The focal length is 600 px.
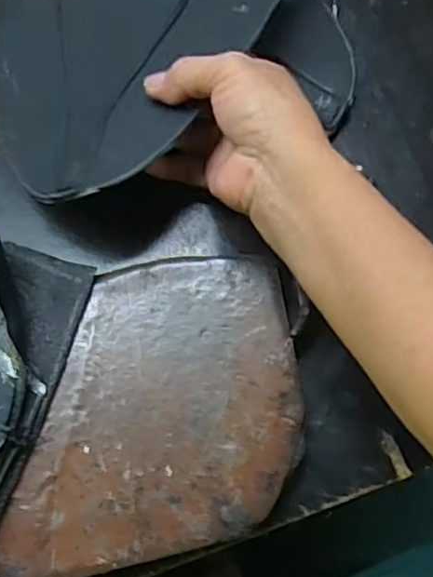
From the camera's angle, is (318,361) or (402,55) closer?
(318,361)

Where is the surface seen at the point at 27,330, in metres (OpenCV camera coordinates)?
(-0.113, 0.027, 0.359)

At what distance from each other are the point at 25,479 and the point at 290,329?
7.11 inches

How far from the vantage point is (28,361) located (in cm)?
35.3

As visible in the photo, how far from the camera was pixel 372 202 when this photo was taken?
0.31 metres

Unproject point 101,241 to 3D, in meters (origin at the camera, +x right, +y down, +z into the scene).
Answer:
(-0.079, -0.029, 0.424)

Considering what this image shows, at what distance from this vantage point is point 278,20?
463 mm

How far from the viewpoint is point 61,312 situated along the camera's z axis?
36.7 cm

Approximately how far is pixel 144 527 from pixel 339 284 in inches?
6.76

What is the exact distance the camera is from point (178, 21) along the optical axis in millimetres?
412

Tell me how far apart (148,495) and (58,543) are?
0.190ft

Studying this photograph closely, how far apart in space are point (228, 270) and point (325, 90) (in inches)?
5.52

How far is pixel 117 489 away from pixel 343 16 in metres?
0.36

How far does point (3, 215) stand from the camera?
1.364 ft

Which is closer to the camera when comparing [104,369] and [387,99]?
[104,369]

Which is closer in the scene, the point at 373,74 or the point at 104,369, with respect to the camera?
the point at 104,369

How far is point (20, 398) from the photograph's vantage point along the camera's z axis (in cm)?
34.0

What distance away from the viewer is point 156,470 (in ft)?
1.11

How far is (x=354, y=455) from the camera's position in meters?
0.36

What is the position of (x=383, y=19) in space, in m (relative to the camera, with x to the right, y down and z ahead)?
(0.115, -0.181, 0.464)

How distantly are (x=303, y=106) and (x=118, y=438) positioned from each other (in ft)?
0.67
